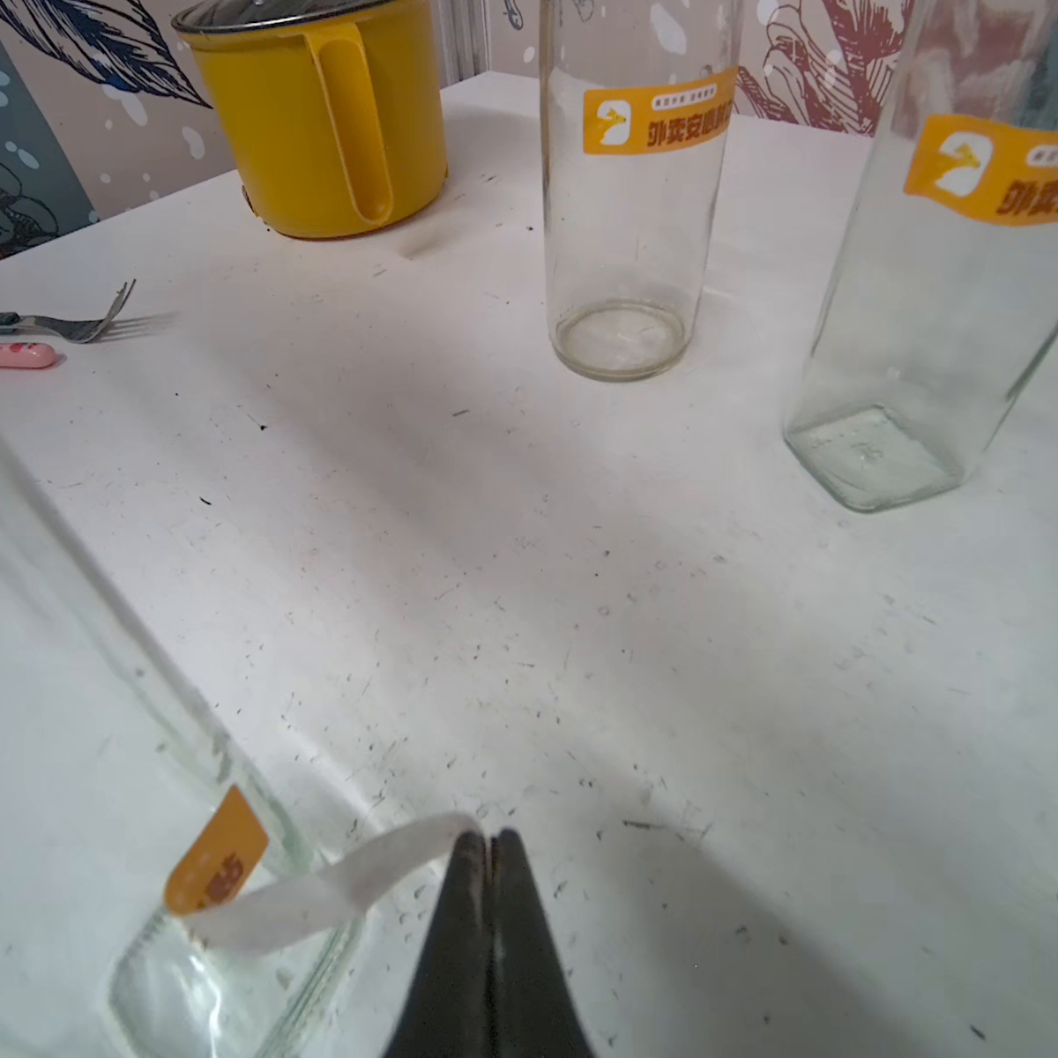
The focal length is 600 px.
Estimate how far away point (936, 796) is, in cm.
16.4
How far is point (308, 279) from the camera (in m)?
0.40
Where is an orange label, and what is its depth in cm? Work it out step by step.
Location: (1006, 174)
Endpoints: (1049, 222), (1050, 132)
Size in pixels = sqrt((1050 - 1049)**2 + (222 - 132)**2) = 90 px
Physical size ~ 2.1 cm
Distance = focal length * physical size / size in pixels = 600 * 2.1 / 90 = 14.0 cm
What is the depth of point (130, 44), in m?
0.53
